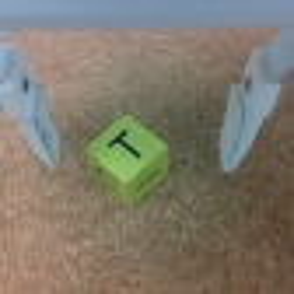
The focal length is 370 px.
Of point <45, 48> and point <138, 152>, point <138, 152> is higher.
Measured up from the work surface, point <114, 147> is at 3.5 centimeters.
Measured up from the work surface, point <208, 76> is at 0.0 centimeters.
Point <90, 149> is 3.4 centimeters above the work surface.
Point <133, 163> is 3.5 centimeters above the work surface.
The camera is 21.2 centimeters above the work surface.
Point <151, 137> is 3.5 centimeters above the work surface.
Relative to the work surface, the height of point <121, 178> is 3.4 centimeters.
